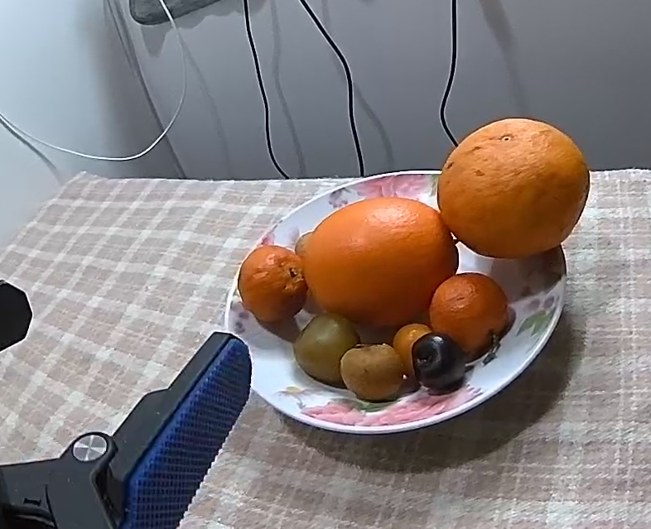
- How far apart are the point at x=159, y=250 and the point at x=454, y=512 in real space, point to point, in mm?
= 293
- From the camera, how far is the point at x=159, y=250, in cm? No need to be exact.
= 39
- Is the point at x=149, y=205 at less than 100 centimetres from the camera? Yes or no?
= yes
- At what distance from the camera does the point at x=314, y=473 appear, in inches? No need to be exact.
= 9
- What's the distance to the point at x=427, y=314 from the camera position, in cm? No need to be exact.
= 24
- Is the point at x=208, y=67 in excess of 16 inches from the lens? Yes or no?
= yes
